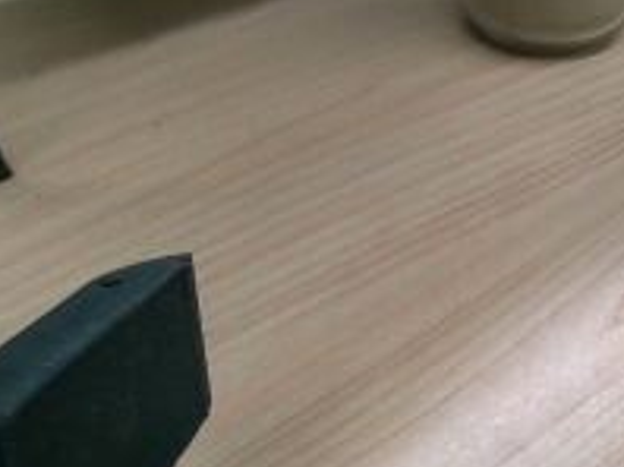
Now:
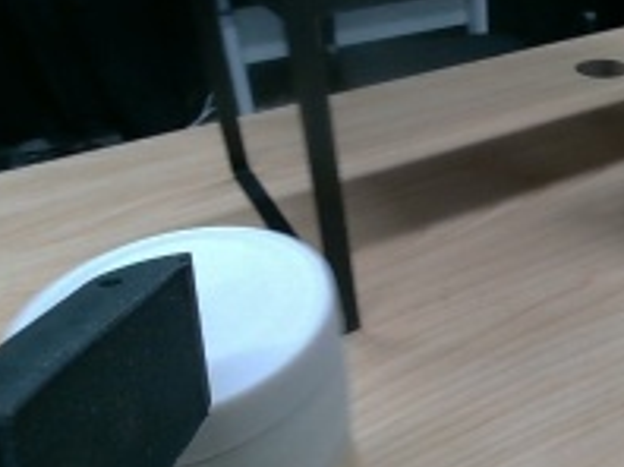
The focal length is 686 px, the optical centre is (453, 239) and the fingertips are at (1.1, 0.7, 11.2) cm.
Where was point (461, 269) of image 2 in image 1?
[191, 86]
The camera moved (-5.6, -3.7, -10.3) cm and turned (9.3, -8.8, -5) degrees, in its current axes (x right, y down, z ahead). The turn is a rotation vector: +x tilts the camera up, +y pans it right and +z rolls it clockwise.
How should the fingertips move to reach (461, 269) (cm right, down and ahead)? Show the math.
In image 1: (191, 86)
Lens distortion: small
Without the rotation = (191, 86) rotated by (-9.3, 8.8, 5) degrees = (319, 188)
Parallax in x = 319 − 461 = -142 px
Pixels from centre = 319 − 453 = -134 px
Depth = (focal length × move right − pixels from centre × move ahead) / parallax = (686 × (-5.6) − (-134) × (-10.3)) / (-142) = (-3841.6 − 1380.2) / (-142) = -5221.8 / (-142) = 36.8 cm
Right of the camera = (x − centre x) × depth / focal length = (461 − 453) × 36.8 / 686 = 0.4 cm
Down from the camera = (y − centre y) × depth / focal length = (269 − 239) × 36.8 / 686 = 1.6 cm
From the fingertips = (right, down, depth) − fingertips = (0.4, 1.6, 36.8) − (1.1, 0.7, 11.2) = (-0.7, 0.9, 25.6) cm
Would closing now pinch that exact spot? no
